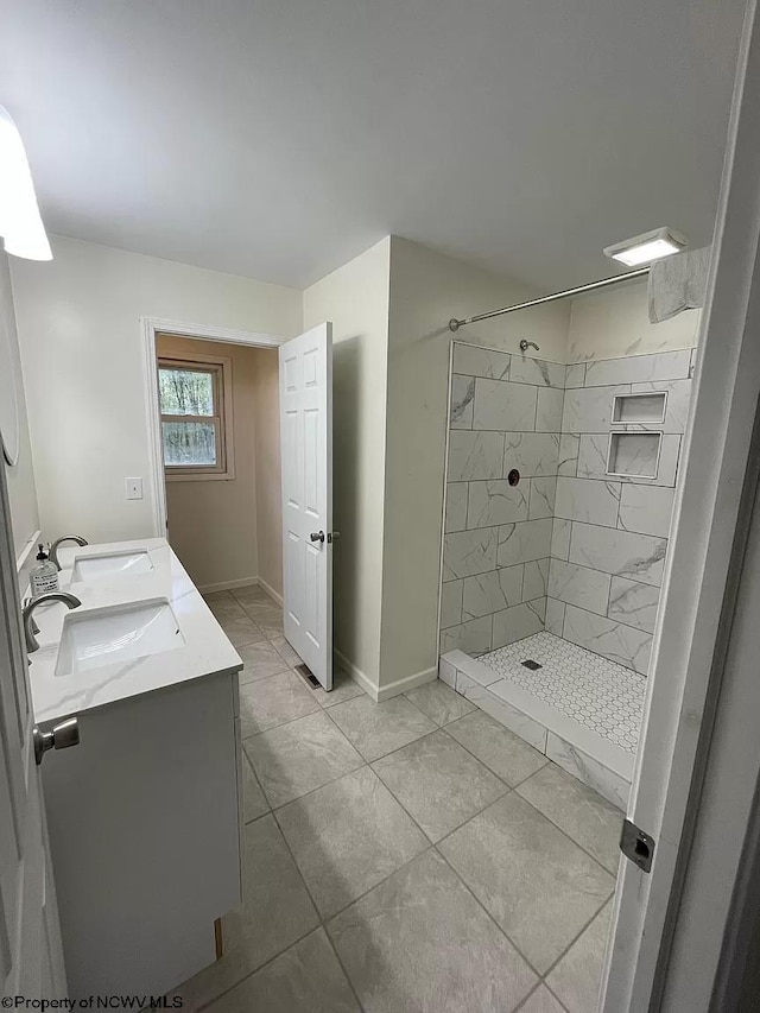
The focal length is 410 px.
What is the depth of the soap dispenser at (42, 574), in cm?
150.5
